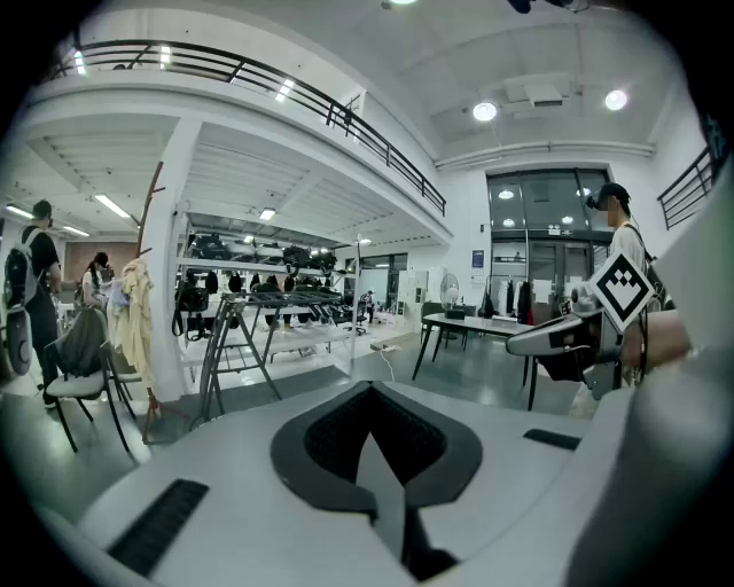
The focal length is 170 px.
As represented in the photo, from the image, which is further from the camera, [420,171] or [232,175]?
[420,171]

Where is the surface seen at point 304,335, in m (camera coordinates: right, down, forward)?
(-0.768, 0.488, 2.116)

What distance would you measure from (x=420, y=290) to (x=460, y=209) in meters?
2.701

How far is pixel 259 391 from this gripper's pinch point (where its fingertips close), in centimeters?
177.4

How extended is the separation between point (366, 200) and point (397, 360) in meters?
2.914

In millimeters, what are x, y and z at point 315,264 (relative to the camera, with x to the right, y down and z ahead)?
(-581, -392, 2000)

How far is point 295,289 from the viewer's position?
6.618 feet

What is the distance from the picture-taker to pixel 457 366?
2.208 meters

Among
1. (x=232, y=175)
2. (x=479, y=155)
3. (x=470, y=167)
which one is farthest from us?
(x=470, y=167)

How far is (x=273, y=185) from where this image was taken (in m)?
2.416

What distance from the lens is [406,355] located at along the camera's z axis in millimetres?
2588

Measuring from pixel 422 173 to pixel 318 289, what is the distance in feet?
13.609

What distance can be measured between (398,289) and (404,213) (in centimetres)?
275.1

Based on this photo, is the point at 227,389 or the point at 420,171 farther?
the point at 420,171

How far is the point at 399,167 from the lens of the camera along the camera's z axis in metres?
3.027

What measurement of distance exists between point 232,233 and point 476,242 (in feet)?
17.290

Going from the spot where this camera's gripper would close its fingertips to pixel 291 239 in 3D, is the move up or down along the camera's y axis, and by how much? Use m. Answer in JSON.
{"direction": "up", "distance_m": 0.837}

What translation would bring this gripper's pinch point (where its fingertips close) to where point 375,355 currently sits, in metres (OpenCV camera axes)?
(0.153, 0.833, 2.416)

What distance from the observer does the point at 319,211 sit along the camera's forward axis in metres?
3.562

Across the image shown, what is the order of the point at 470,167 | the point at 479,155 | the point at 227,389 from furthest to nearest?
the point at 470,167, the point at 479,155, the point at 227,389

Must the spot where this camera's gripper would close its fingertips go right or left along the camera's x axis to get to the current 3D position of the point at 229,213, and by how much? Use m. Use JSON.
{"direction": "left", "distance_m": 1.167}

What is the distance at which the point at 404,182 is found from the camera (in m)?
2.577

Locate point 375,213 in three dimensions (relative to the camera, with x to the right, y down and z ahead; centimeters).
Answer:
(24.2, -188.6, 368.6)

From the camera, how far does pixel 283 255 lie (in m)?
1.770

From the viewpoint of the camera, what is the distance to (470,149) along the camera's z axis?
3.487 m

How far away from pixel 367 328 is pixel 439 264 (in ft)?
9.388

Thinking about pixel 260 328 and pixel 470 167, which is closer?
pixel 260 328
